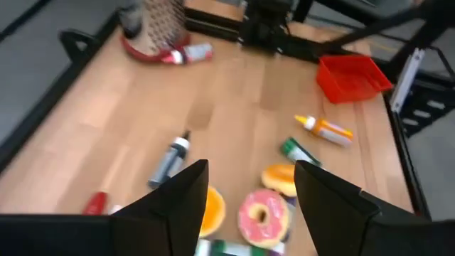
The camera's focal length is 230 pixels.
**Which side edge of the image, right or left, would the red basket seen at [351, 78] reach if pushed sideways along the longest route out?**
left

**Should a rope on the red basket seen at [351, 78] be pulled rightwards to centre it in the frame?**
no

